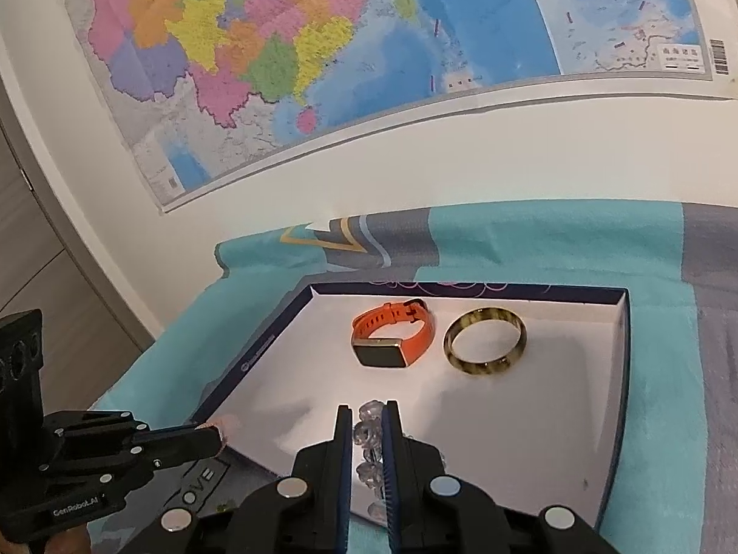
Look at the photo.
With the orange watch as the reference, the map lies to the left in the picture.
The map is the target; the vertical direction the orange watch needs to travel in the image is up.
